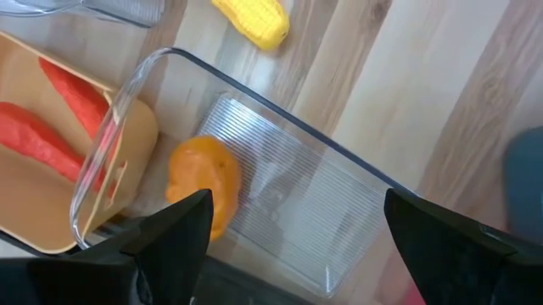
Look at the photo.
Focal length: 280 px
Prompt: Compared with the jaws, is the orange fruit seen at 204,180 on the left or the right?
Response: Left, that's it.

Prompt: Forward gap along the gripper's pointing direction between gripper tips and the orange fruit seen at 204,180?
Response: I'd say 10.4 cm.

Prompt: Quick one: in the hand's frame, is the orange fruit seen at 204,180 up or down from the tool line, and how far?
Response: Shift 3.8 cm down.

